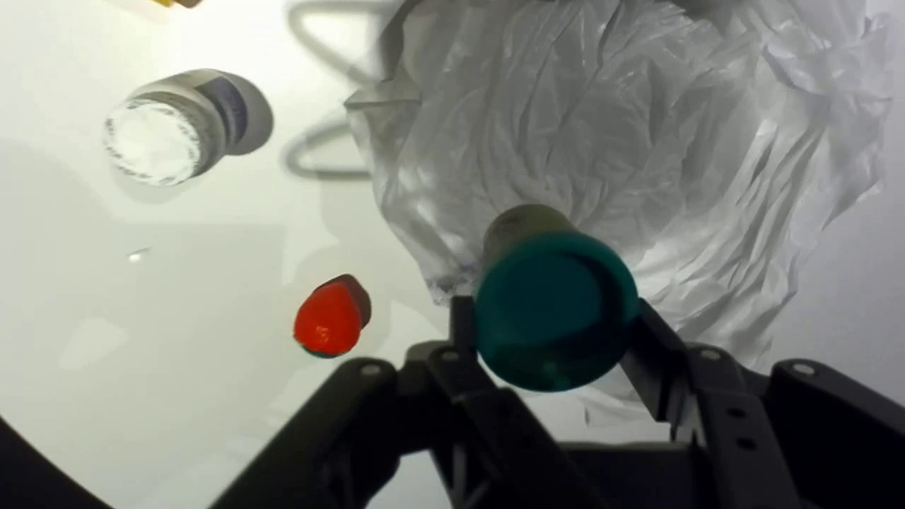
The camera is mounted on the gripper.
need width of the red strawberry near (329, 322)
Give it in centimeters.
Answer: 5.8 cm
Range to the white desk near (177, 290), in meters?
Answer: 0.351 m
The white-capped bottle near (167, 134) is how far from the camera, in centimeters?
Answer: 22.6 cm
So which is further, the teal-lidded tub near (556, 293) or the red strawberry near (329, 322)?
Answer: the red strawberry
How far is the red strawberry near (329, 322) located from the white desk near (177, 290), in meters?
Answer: 0.111 m
